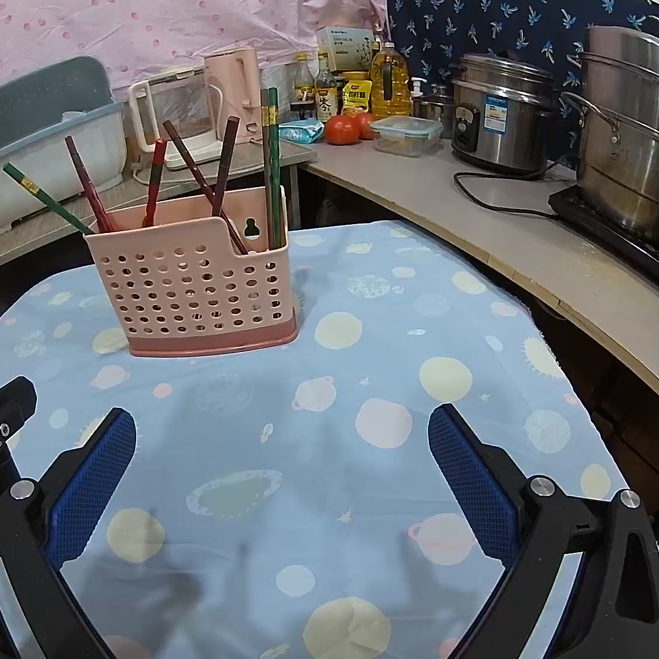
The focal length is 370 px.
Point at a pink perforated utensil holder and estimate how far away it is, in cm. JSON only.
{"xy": [178, 283], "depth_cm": 32.1}
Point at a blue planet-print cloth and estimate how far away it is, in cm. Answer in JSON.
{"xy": [281, 526], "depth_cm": 22.5}
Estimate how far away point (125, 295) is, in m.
0.332
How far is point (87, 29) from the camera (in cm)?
61.5
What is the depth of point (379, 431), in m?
0.281
